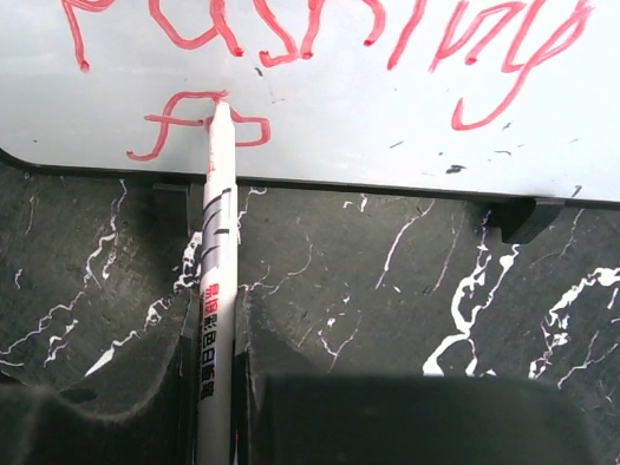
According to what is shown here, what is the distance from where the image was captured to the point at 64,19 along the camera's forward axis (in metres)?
0.136

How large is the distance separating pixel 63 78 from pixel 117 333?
12.5 cm

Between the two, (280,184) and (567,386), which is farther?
(567,386)

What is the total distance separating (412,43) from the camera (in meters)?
0.155

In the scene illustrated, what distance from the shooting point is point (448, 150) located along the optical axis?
0.201 m

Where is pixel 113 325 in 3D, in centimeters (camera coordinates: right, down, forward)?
(-9.3, 4.4, 23.1)

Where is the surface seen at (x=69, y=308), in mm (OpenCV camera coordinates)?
(-112, 35, 226)

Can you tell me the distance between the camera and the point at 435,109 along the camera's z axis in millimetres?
180

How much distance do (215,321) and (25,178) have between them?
0.141 meters

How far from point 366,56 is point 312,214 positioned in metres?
0.098

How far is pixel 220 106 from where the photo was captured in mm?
161

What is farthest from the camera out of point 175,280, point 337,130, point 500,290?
point 500,290

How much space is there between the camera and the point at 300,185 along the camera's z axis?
0.709 feet

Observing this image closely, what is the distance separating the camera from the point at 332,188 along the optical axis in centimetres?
21.9

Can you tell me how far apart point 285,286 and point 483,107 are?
0.384ft

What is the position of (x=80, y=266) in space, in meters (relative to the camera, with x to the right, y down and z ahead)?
(-0.105, 0.015, 0.224)

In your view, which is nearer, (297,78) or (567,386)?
(297,78)

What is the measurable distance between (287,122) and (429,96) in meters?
0.048

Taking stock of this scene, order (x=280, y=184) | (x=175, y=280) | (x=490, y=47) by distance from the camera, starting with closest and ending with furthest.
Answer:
(x=490, y=47)
(x=280, y=184)
(x=175, y=280)

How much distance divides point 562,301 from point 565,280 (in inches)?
0.44

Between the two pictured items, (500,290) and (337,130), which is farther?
(500,290)

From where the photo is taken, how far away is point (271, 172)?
20.6cm

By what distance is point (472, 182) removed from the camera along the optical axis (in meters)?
0.220
